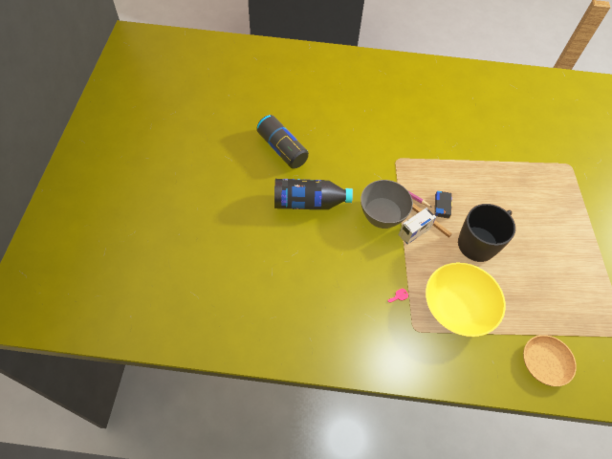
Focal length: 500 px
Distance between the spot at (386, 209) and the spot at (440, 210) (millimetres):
112 millimeters
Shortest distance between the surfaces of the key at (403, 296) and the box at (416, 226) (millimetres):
101 millimeters
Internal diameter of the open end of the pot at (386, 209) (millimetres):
104 millimeters
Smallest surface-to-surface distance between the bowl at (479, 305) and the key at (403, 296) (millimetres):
40 millimeters
